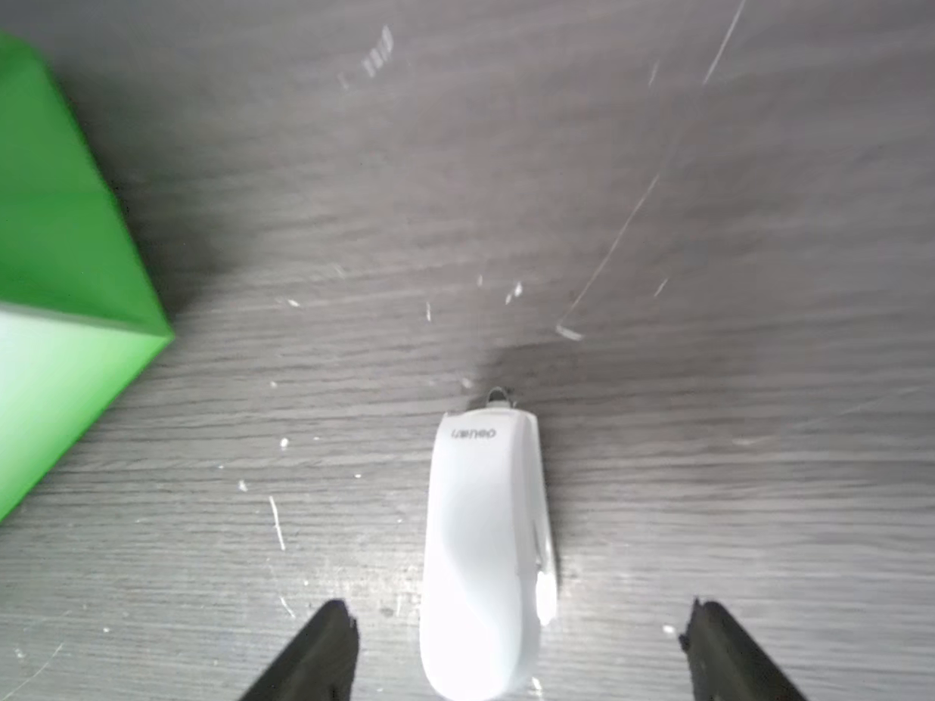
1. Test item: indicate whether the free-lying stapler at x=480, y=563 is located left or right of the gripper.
Left
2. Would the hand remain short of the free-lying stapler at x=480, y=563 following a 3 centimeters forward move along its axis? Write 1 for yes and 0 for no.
0
